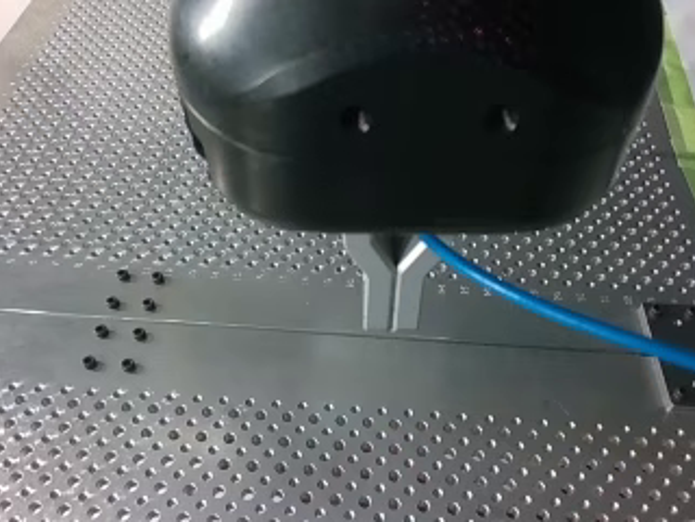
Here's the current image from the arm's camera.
How far apart are the spot at pixel [498, 429] and the spot at pixel [107, 403] in real space, point to point? No need to be exact.
Answer:
29 centimeters
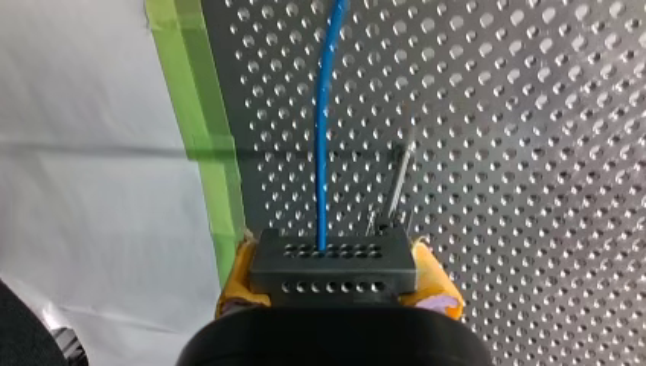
How far apart are the spot at pixel [404, 148] and the spot at pixel [523, 122] in real space, point to point? No need to be exact.
Answer:
9 centimeters
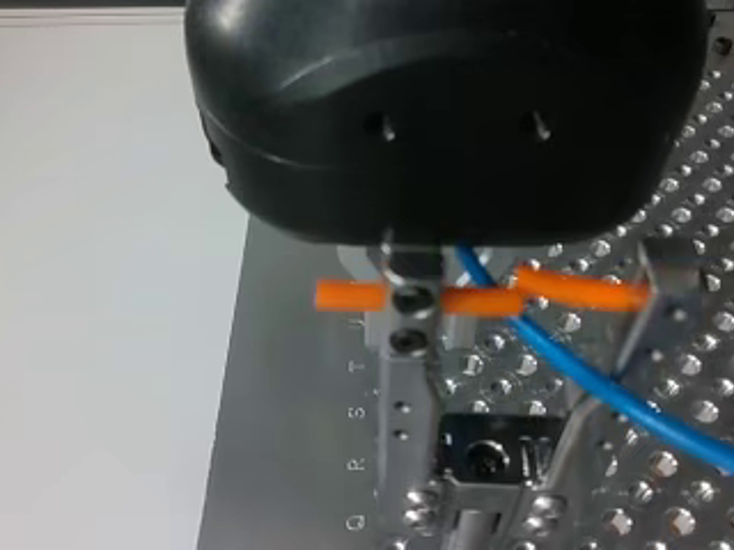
How far apart are the spot at pixel [285, 509] and the spot at pixel [313, 260] in real space, point to point? No need to be exact.
Answer:
11 centimeters
